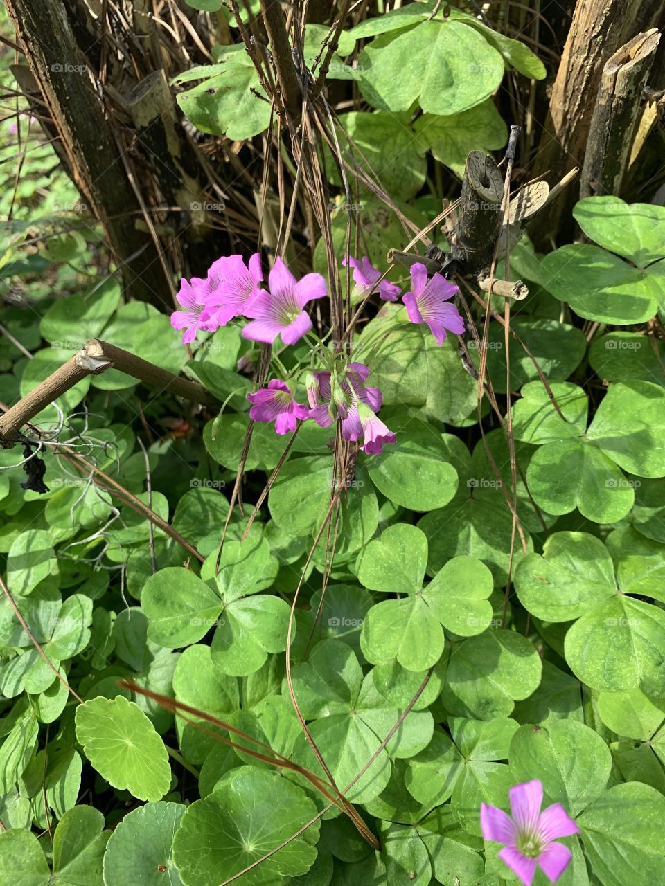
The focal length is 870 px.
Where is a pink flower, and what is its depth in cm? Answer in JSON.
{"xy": [350, 407], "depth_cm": 30.4}
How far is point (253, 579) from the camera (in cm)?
34.2
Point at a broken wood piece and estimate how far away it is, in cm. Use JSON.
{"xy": [478, 214], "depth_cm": 30.4}
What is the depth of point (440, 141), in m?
0.380
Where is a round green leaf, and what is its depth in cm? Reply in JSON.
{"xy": [429, 68], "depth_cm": 35.5}
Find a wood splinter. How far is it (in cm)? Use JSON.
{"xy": [504, 288], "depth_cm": 30.2}
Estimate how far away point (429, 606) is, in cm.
32.7
